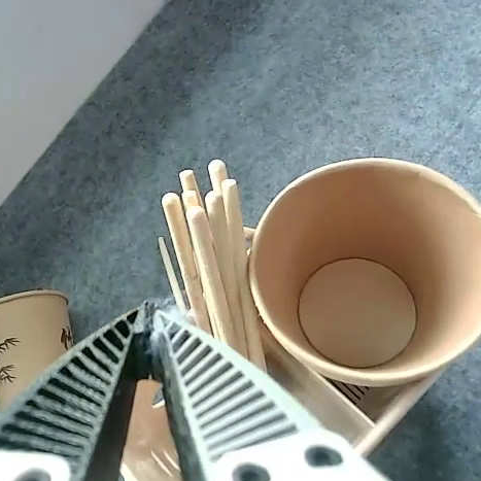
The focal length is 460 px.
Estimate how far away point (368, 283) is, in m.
0.23
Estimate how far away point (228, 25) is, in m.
0.46
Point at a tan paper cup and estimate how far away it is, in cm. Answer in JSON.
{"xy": [376, 262], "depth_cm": 22.5}
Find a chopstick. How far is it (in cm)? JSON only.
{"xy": [166, 256], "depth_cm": 37.2}
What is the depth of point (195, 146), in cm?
40.9
